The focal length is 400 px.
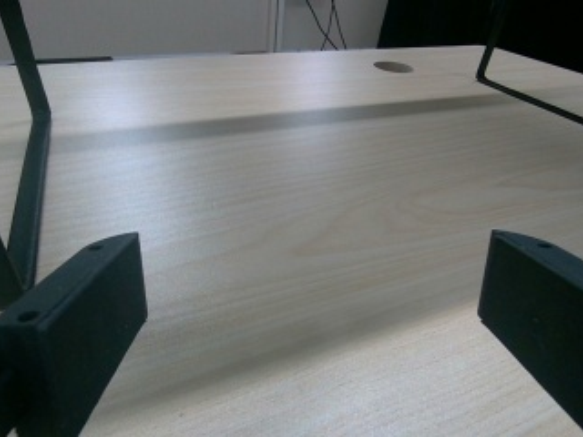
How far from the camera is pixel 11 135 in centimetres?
34.5

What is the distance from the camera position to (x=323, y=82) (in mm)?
531

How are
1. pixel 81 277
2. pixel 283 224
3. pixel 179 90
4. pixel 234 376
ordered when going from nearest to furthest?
pixel 81 277 < pixel 234 376 < pixel 283 224 < pixel 179 90

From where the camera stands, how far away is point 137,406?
0.155m

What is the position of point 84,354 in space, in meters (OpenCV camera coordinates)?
(-0.036, 0.024, 0.068)

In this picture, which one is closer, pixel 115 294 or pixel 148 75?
pixel 115 294

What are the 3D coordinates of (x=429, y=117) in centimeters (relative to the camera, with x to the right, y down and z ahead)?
(15.7, -11.6, 45.5)

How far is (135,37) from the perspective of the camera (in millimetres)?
1751

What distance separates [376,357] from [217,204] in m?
0.149

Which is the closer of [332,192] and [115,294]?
[115,294]

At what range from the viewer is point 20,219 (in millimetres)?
242

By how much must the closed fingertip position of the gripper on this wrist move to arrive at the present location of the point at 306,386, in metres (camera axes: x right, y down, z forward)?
(0.000, 0.065, 0.056)

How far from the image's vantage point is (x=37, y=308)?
61 mm

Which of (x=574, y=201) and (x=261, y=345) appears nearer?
(x=261, y=345)

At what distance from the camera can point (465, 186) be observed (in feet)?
1.075

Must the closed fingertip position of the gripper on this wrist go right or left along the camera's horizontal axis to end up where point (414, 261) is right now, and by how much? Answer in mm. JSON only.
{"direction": "right", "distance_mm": 69}

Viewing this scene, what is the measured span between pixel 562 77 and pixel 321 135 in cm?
53.0

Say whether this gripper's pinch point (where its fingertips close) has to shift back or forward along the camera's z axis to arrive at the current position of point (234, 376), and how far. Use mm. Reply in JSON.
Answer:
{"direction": "forward", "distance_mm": 57}

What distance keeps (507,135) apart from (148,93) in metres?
0.399

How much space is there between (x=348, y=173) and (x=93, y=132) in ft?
0.771

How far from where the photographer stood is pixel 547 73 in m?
0.677

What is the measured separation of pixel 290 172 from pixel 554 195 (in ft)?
0.717

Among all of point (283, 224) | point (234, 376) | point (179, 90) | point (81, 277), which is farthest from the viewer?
point (179, 90)

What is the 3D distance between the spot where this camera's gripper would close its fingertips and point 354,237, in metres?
0.148

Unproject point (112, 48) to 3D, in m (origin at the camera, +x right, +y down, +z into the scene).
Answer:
(-0.795, -0.754, 1.721)

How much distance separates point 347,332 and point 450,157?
0.792 ft

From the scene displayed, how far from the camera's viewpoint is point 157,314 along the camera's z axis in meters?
0.194
